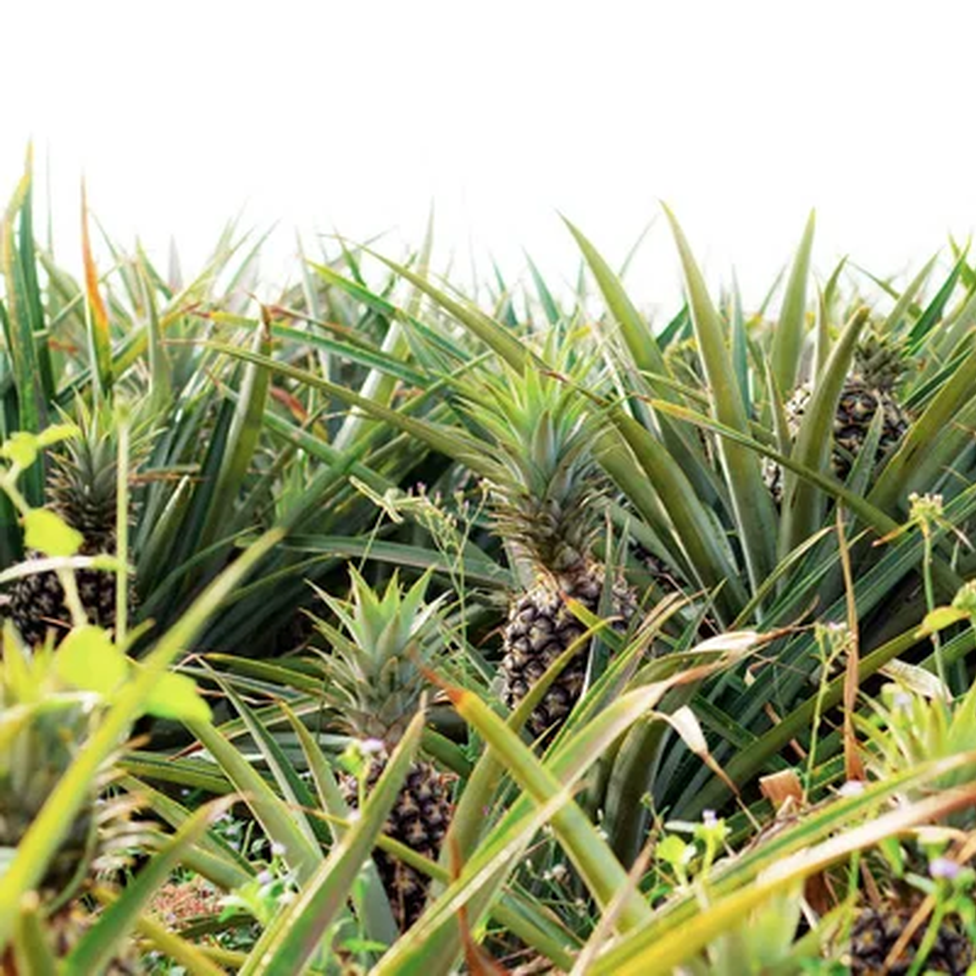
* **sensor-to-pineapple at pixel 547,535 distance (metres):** 1.95
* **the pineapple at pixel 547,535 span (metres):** 0.31
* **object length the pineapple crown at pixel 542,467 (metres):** 0.18
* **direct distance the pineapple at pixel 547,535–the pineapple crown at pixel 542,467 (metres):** 0.07
